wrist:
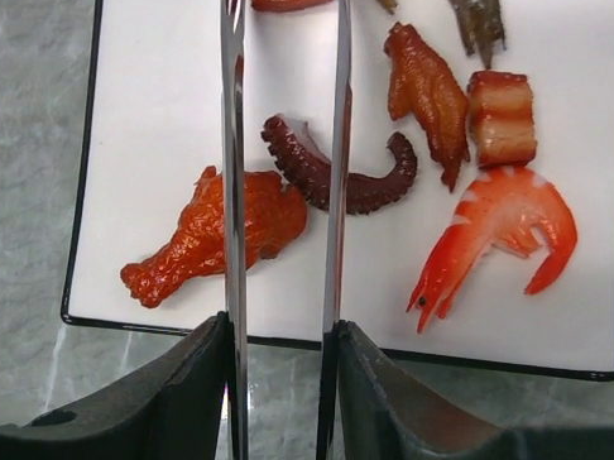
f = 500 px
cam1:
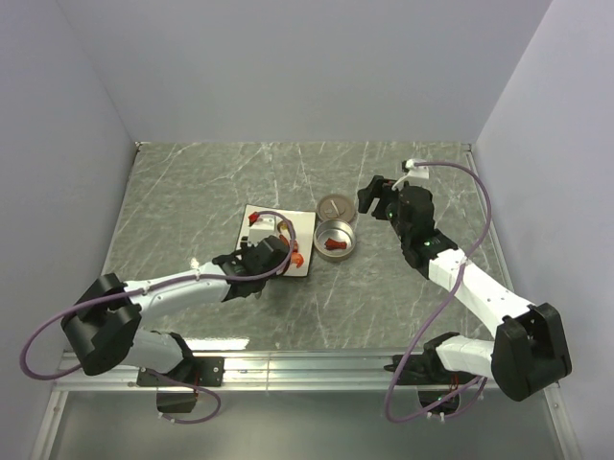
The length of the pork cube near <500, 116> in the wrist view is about 3.3 cm.
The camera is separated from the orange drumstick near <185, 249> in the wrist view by 18.0 cm.
